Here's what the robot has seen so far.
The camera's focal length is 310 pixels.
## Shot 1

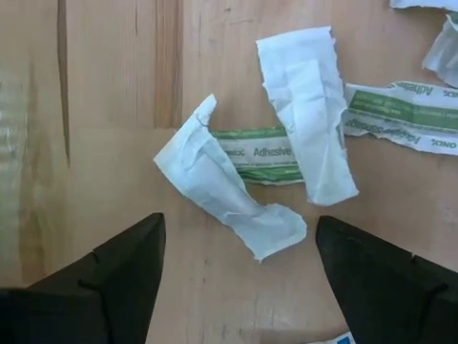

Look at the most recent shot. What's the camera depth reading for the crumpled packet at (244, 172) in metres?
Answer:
0.109
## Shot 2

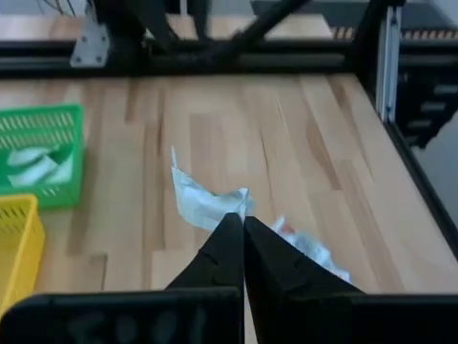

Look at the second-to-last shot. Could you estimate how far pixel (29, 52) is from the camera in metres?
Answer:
0.110
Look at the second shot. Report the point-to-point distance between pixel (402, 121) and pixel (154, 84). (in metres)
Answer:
0.468
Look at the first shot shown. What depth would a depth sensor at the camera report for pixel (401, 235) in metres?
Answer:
0.108
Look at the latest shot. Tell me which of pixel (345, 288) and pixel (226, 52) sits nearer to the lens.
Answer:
pixel (345, 288)
